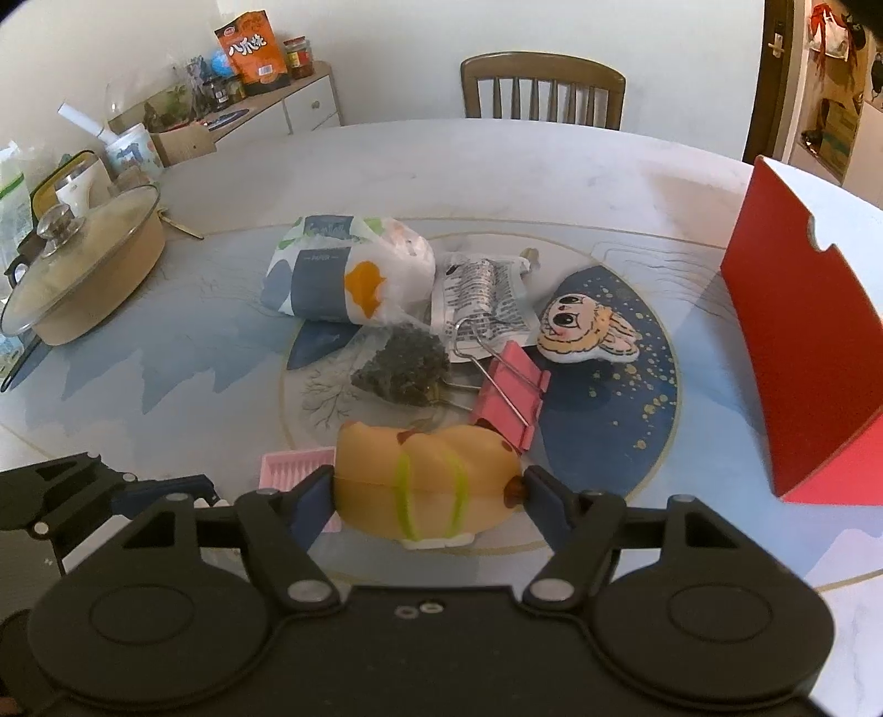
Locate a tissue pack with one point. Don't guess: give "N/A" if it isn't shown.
(x=345, y=276)
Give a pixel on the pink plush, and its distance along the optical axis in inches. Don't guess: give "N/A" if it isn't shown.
N/A
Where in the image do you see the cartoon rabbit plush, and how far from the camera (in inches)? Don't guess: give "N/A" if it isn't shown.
(x=584, y=333), 8.2 inches
